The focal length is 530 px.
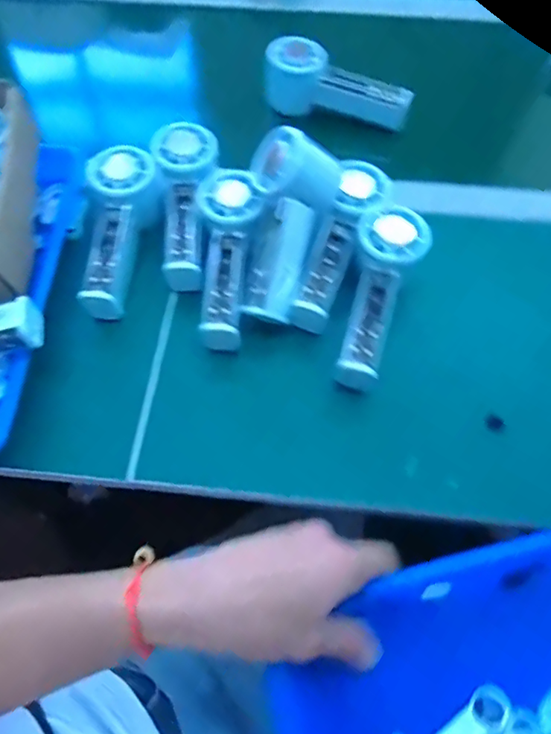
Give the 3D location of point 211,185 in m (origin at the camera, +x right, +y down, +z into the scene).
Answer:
(-0.056, -0.159, 0.464)

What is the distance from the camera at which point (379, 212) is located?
0.457m

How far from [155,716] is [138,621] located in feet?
0.658

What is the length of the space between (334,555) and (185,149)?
38.2cm

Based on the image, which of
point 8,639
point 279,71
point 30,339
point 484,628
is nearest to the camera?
point 8,639

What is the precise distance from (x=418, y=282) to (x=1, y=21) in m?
0.701

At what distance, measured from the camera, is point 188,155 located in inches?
18.97

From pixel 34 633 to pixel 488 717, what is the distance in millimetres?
230

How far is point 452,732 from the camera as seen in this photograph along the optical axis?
0.269 m

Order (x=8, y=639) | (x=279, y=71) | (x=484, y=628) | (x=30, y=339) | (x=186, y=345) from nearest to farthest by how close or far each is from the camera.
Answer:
(x=8, y=639) → (x=484, y=628) → (x=30, y=339) → (x=186, y=345) → (x=279, y=71)

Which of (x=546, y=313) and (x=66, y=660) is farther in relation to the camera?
(x=546, y=313)

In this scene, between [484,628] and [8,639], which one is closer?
[8,639]

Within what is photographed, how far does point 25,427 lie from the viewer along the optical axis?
424 mm

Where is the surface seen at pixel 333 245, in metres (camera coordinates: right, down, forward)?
(0.051, -0.107, 0.466)

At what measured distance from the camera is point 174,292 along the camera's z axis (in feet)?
1.571

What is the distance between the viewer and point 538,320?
48.5 centimetres

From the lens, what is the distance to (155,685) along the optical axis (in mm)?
395

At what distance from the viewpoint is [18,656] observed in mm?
263

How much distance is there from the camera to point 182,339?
46.4 centimetres

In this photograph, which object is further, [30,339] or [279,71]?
[279,71]

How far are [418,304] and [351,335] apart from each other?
0.096 m

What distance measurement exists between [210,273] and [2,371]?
187 millimetres

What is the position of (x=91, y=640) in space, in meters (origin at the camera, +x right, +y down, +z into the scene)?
(-0.092, 0.136, 0.263)
